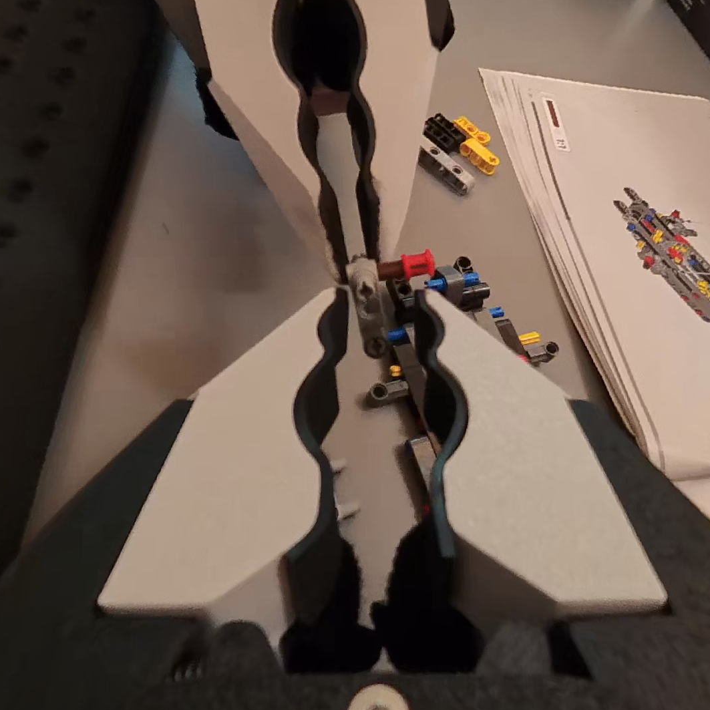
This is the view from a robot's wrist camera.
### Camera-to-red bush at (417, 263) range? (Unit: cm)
14.3 cm.

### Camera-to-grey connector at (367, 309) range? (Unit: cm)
14.4 cm.

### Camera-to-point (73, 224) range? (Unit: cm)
20.7 cm.

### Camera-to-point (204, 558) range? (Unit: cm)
7.0 cm.

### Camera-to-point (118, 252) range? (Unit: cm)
22.5 cm.

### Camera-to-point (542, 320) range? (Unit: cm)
25.4 cm.

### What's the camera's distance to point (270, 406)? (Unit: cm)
9.5 cm.

